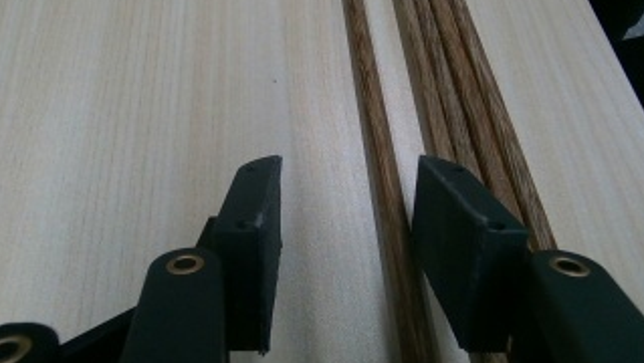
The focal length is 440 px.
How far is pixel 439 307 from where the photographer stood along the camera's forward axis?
10.4 centimetres

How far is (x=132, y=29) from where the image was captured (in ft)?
0.453

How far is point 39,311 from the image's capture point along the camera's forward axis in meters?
0.102

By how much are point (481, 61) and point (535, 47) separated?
0.023m

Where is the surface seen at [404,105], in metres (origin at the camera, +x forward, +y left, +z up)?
(0.129, -0.024, 0.022)

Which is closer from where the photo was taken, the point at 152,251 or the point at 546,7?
the point at 152,251

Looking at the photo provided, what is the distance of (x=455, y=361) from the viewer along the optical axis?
10.0 centimetres

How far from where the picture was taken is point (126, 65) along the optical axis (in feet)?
0.433

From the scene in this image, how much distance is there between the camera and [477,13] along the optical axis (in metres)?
0.145

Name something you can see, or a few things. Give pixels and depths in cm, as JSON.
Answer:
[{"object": "single chopstick", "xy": [366, 124], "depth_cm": 12.6}]

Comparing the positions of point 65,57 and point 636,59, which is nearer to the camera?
point 65,57

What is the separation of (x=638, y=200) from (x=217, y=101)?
0.119 m

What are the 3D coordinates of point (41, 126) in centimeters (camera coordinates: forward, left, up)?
(12.3, 8.1, 1.6)

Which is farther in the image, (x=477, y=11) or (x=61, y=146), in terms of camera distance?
(x=477, y=11)

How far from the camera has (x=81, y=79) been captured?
13.0 cm

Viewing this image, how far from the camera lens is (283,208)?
115 millimetres

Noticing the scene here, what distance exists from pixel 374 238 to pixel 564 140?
63mm

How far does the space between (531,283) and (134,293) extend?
0.282ft
